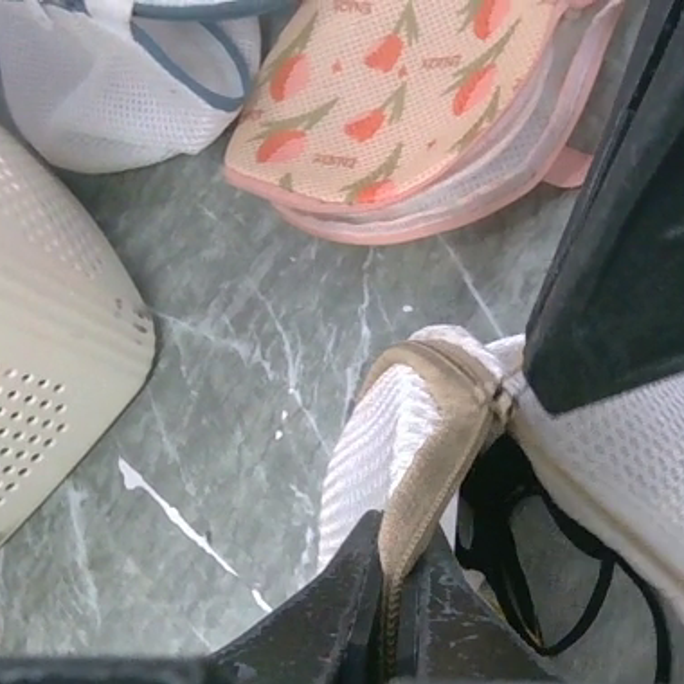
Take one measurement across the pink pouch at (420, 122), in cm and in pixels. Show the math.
Physical size ≈ 17.5 cm
Edge pixels: (242, 122), (575, 122)
Size in the image = 575 - 242 = 333 px
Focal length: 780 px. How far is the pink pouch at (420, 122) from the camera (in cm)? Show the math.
Depth = focal length · physical size / size in the image = 780 · 17.5 / 333 = 41.0 cm
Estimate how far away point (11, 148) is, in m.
0.413
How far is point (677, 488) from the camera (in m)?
0.171
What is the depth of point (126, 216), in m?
0.465
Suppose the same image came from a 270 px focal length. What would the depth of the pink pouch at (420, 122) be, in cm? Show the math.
Depth = focal length · physical size / size in the image = 270 · 17.5 / 333 = 14.2 cm
